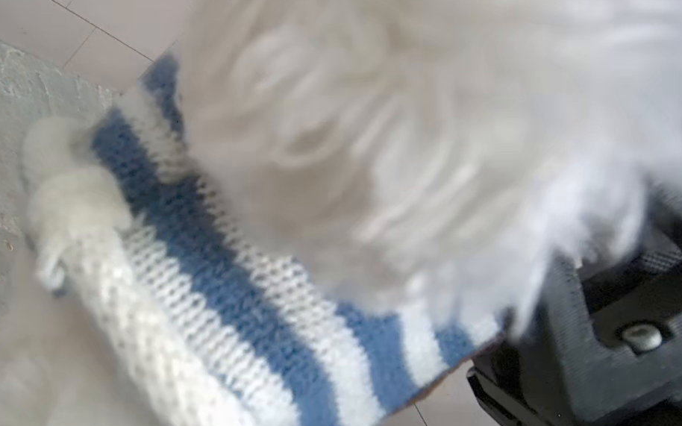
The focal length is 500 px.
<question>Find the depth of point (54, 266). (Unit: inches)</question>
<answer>2.7 inches</answer>
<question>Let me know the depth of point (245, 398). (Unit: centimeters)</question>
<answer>7.7 centimeters</answer>
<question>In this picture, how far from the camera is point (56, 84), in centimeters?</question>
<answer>64.1 centimeters</answer>
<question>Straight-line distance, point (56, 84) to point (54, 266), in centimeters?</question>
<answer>69.8 centimeters</answer>
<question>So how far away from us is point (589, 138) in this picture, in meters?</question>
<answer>0.051 meters</answer>
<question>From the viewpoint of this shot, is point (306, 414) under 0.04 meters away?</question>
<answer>nope</answer>
